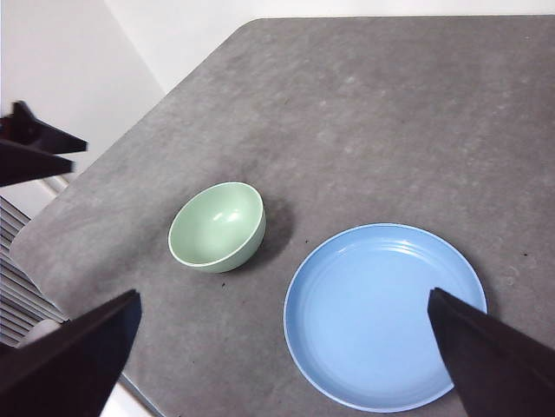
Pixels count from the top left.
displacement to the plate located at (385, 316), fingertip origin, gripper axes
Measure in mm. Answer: 104 millimetres to the right; 181 millimetres down; 234 millimetres forward.
